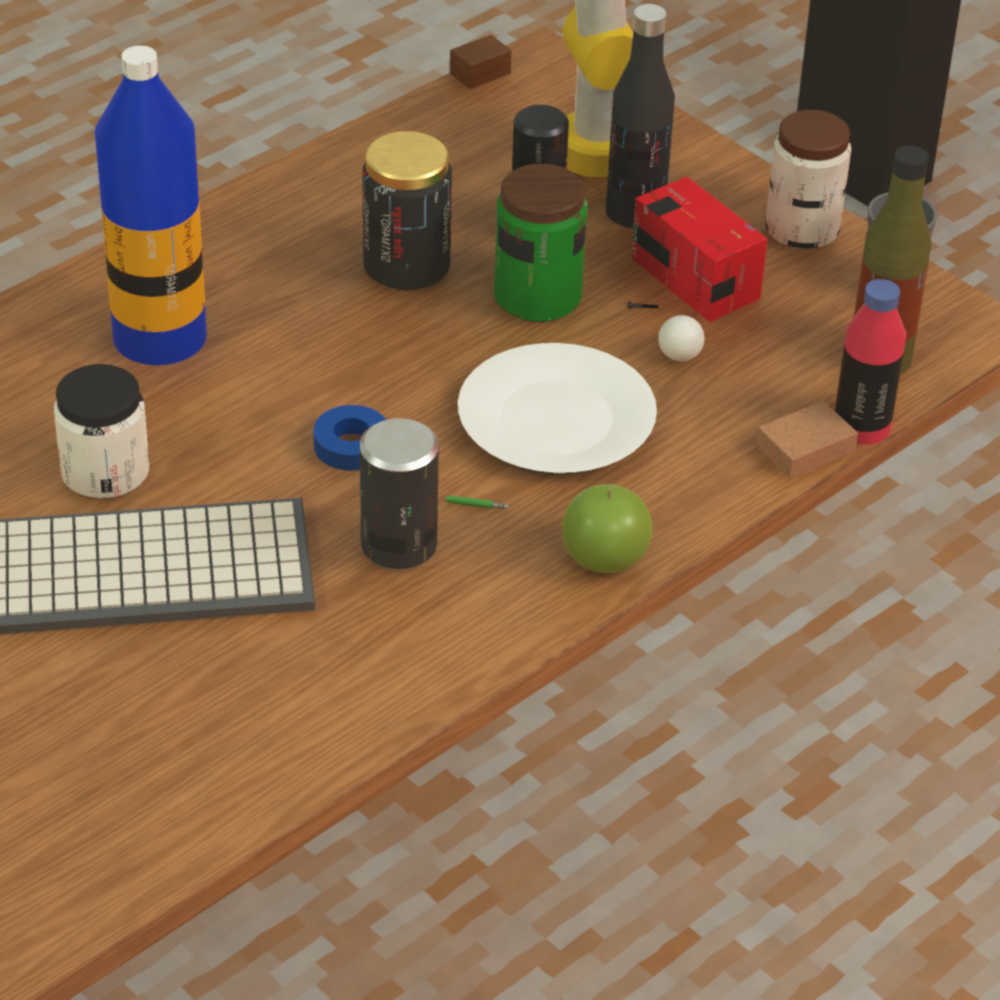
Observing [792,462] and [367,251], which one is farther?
[367,251]

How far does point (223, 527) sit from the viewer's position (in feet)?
7.71

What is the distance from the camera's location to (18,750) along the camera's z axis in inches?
85.73

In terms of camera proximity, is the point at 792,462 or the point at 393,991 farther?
the point at 393,991

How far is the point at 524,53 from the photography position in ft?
9.63

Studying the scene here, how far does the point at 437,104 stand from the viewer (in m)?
2.86

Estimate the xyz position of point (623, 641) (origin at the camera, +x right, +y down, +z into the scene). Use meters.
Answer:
(0.155, 0.177, 3.419)

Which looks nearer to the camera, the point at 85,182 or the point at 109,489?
the point at 109,489

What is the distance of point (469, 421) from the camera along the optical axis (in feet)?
8.08

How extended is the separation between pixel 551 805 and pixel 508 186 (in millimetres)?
944

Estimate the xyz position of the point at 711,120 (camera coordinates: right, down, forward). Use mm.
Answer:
(330, -593, 4265)

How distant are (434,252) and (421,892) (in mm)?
855

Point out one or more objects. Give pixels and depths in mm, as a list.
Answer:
- ball [681, 338]: 2529 mm
- plug [474, 502]: 2399 mm

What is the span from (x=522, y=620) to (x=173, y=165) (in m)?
0.51

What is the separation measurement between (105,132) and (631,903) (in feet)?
3.85

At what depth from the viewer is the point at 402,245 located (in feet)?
8.47

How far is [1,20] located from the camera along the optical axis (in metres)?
4.42

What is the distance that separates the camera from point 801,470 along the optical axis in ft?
8.01
